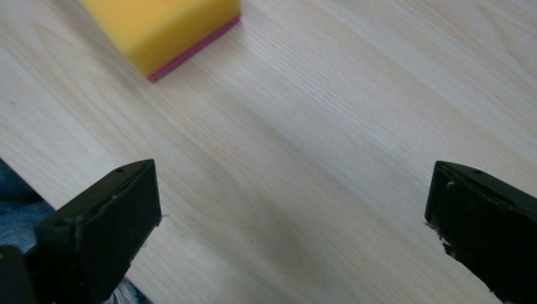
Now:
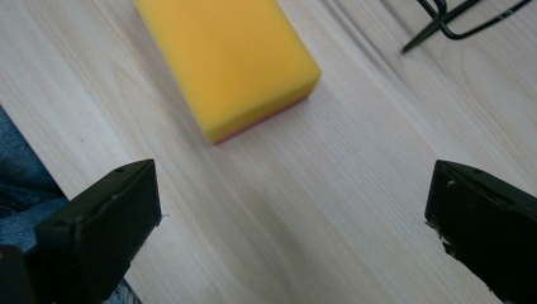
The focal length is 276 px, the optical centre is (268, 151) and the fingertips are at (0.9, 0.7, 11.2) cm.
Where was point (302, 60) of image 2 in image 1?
out of view
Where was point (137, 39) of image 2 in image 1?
out of view
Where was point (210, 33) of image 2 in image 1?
out of view
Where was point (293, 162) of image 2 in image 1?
[245, 92]
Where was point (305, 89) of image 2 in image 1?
[228, 3]
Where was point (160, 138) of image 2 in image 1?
[95, 88]
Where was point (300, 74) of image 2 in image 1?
out of view
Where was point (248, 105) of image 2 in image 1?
[166, 20]
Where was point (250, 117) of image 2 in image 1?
[175, 38]
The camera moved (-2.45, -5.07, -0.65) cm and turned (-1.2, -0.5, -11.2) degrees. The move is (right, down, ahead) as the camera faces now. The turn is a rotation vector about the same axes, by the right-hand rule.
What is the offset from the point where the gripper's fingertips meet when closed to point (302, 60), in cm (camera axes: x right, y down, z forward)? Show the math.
Match in image 1: out of view, so can't triangulate
Estimated depth ~ 14.2 cm
Right of the camera = (x - centre x) * depth / focal length = (302 - 268) * 14.2 / 276 = 1.7 cm
Down from the camera = (y - centre y) * depth / focal length = (60 - 151) * 14.2 / 276 = -4.7 cm
From the fingertips = (right, down, depth) - fingertips = (1.7, -4.7, 14.2) - (0.9, 0.7, 11.2) = (0.8, -5.4, 3.0) cm
Between the fingers? no
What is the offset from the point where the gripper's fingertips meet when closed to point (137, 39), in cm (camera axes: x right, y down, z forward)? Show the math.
Match in image 1: out of view, so can't triangulate
Estimated depth ~ 17.3 cm
Right of the camera = (x - centre x) * depth / focal length = (137 - 268) * 17.3 / 276 = -8.2 cm
Down from the camera = (y - centre y) * depth / focal length = (39 - 151) * 17.3 / 276 = -7.0 cm
From the fingertips = (right, down, depth) - fingertips = (-8.2, -7.0, 17.3) - (0.9, 0.7, 11.2) = (-9.1, -7.7, 6.1) cm
Between the fingers? no
